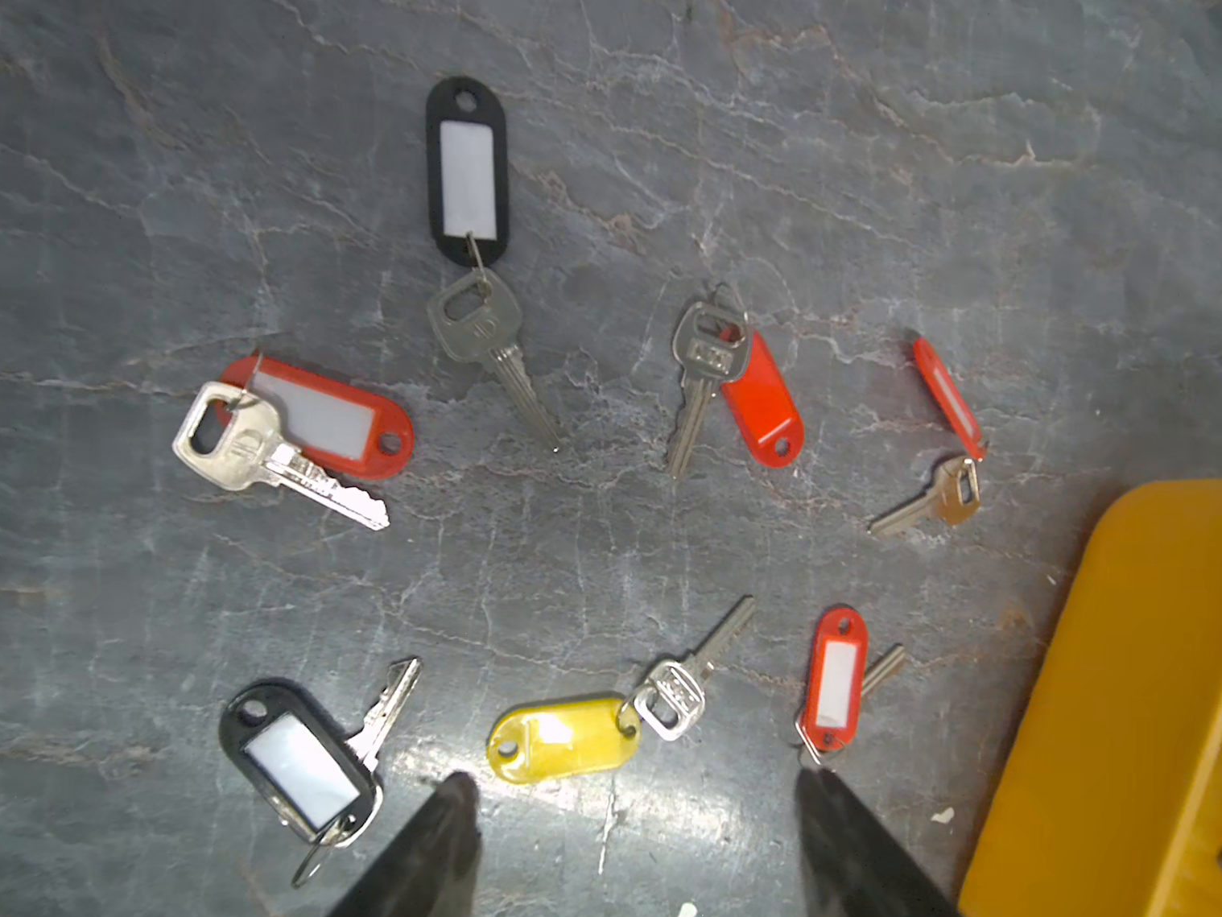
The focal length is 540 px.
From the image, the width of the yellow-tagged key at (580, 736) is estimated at 2.2 cm.
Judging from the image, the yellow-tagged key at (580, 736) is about 4.8 cm long.
